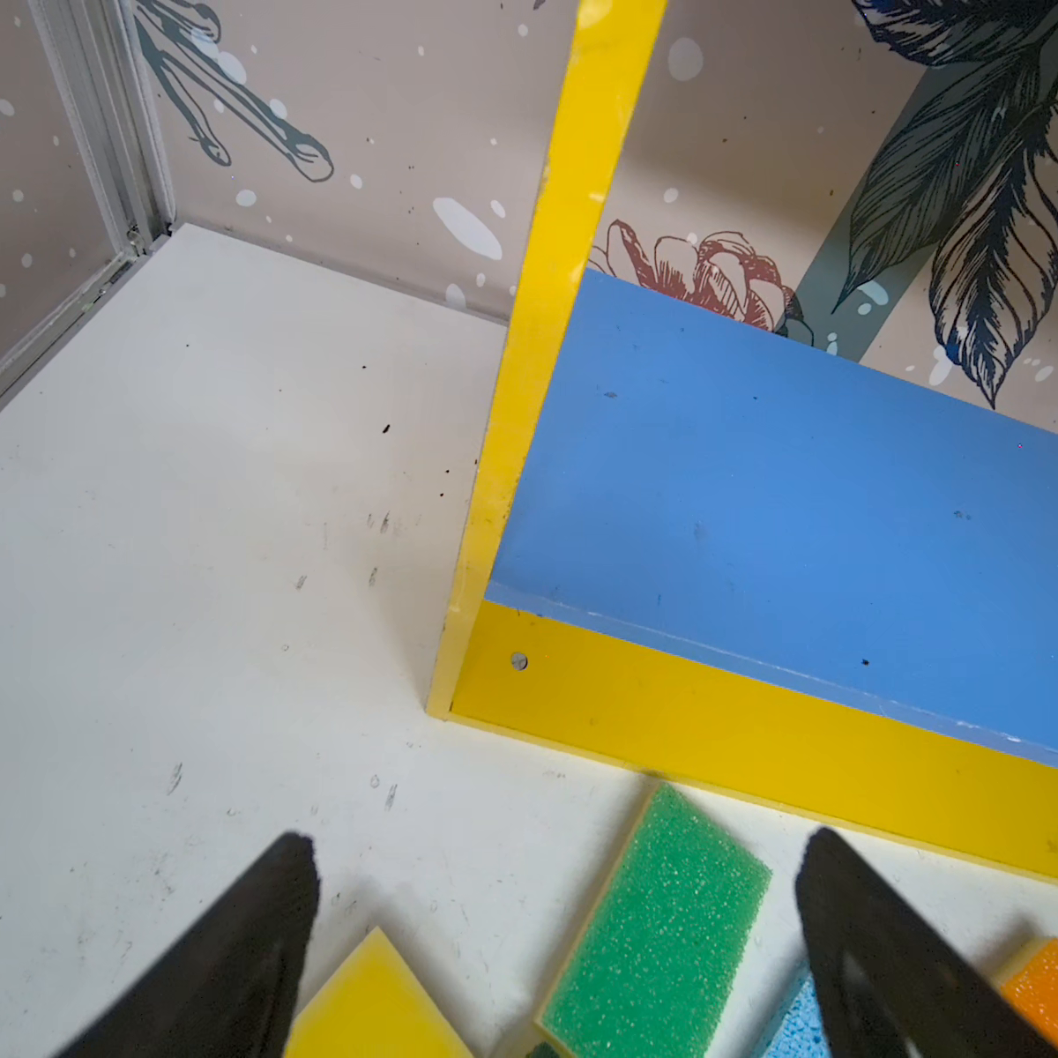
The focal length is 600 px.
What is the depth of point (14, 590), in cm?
30.5
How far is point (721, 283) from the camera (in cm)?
50.9
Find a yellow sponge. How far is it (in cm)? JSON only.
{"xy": [371, 1016], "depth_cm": 22.6}
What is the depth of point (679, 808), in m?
0.31
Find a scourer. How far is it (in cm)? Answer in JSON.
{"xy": [1053, 989], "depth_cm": 30.4}
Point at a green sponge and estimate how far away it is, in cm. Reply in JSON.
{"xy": [641, 989], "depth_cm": 26.0}
